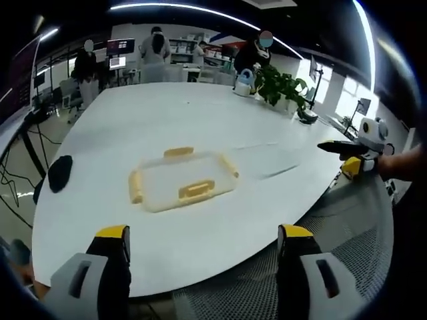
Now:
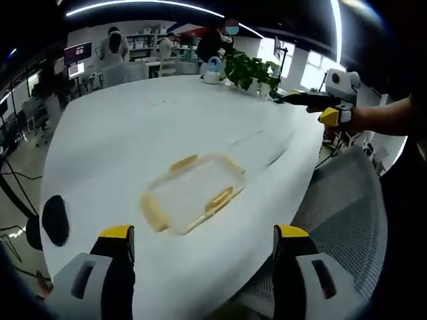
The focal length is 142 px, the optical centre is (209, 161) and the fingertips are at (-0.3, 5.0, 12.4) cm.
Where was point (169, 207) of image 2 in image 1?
[151, 186]
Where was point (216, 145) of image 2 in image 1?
[219, 146]
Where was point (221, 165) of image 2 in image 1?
[216, 163]
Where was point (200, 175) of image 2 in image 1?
[192, 167]
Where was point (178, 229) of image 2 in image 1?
[149, 206]
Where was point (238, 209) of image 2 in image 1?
[219, 207]
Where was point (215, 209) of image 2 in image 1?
[191, 199]
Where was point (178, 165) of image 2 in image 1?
[171, 152]
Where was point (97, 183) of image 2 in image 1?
[103, 154]
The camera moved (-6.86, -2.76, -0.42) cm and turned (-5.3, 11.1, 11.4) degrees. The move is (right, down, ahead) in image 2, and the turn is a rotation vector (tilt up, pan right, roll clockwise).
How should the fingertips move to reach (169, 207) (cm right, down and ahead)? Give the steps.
Same point in image 1: (151, 186)
Lens distortion: small
Corrected for the turn = (151, 186) rotated by (5.3, -11.1, -11.4) degrees = (123, 189)
Shift in x = 123 - 169 = -46 px
Pixels from centre = 123 - 209 = -86 px
Depth = (focal length × move right - pixels from centre × move ahead) / shift = (142 × (-6.86) - (-86) × (-0.42)) / (-46) = (-974.12 - 36.12) / (-46) = -1010.24 / (-46) = 22.0 cm
Right of the camera ≈ -6.7 cm
Down from the camera ≈ 7.7 cm
From the fingertips = (right, down, depth) - fingertips = (-6.7, 7.7, 22.0) - (-0.3, 5.0, 12.4) = (-6.4, 2.7, 9.6) cm
Would closing now pinch that exact spot? no
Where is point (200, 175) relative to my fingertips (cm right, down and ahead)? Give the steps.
Same point in image 1: (192, 167)
Lens distortion: small
Corrected for the turn = (192, 167) rotated by (5.3, -11.1, -11.4) degrees = (164, 160)
Shift in x = 164 - 200 = -36 px
Pixels from centre = 164 - 209 = -45 px
Depth = (focal length × move right - pixels from centre × move ahead) / shift = (142 × (-6.86) - (-45) × (-0.42)) / (-36) = (-974.12 - 18.9) / (-36) = -993.02 / (-36) = 27.6 cm
Right of the camera = (x - centre x) × depth / focal length = (200 - 209) × 27.6 / 142 = -1.7 cm
Down from the camera = (y - centre y) × depth / focal length = (175 - 161) × 27.6 / 142 = 2.7 cm
From the fingertips = (right, down, depth) - fingertips = (-1.7, 2.7, 27.6) - (-0.3, 5.0, 12.4) = (-1.4, -2.3, 15.2) cm
Would closing now pinch that exact spot? no
